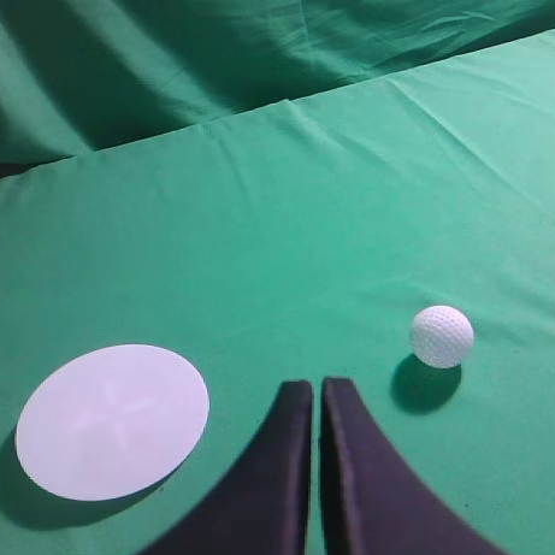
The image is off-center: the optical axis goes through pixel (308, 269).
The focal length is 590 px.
### Locate the white dimpled ball in 3D relative to the camera. Output x, y, z in m, where the axes are x right, y down, z forward.
(0.082, 0.040, 0.364)

